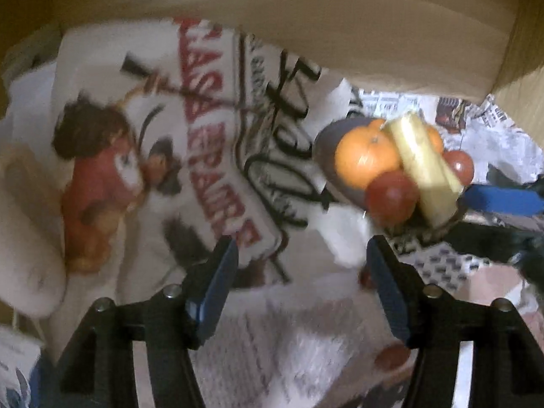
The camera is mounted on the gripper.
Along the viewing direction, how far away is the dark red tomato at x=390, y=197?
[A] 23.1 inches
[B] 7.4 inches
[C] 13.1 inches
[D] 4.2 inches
[B]

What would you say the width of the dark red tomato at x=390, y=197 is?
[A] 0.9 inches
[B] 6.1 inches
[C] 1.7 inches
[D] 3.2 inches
[C]

